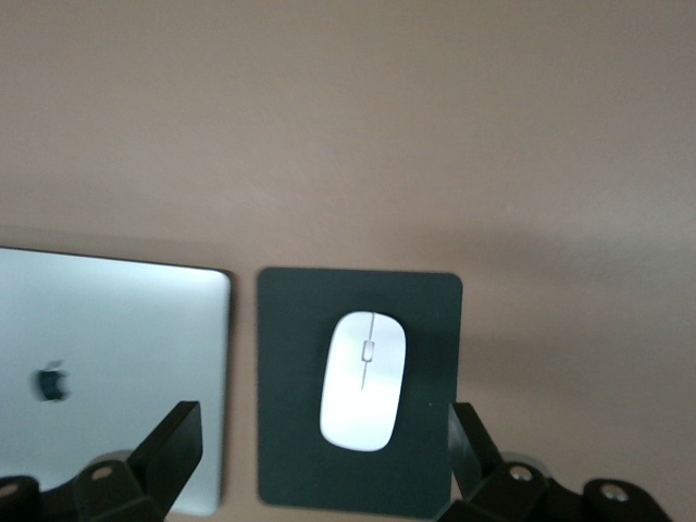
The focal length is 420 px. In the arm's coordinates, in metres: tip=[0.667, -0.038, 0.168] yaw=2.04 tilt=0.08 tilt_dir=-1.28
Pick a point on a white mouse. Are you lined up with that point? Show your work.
White mouse: pixel (363, 375)
Spot straight below the gripper: (354, 332)
Gap right in the picture ≈ 0.006 m
Gap up in the picture ≈ -0.032 m
Picture right, in the arm's axes = (cos(yaw), sin(yaw)) = (cos(2.04), sin(2.04)) = (-0.452, 0.892)
Picture up, in the arm's axes = (-sin(yaw), cos(yaw)) = (-0.892, -0.452)
Move = gap right × picture right + gap up × picture up = 0.006 × (-0.452, 0.892) + (-0.032) × (-0.892, -0.452) = (0.026, 0.020) m
Target = tip + move = (0.667, -0.038) + (0.026, 0.020) = (0.693, -0.018) m
Length of the move = √(0.026² + 0.020²) = 0.033 m
Lined up (within 0.02 m)? 0.033 ≥ 0.02, so no
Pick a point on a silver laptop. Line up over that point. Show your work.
Silver laptop: pixel (110, 342)
Spot straight below the gripper: (354, 332)
Gap right in the picture ≈ -0.202 m
Gap up in the picture ≈ -0.009 m
Picture right, in the arm's axes = (cos(yaw), sin(yaw)) = (cos(2.04), sin(2.04)) = (-0.452, 0.892)
Picture up, in the arm's axes = (-sin(yaw), cos(yaw)) = (-0.892, -0.452)
Move = gap right × picture right + gap up × picture up = -0.202 × (-0.452, 0.892) + (-0.009) × (-0.892, -0.452) = (0.099, -0.176) m
Target = tip + move = (0.667, -0.038) + (0.099, -0.176) = (0.766, -0.214) m
Length of the move = √(0.099² + (-0.176)²) = 0.202 m
Lined up to begin with (within 0.02 m)? 0.202 ≥ 0.02, so no
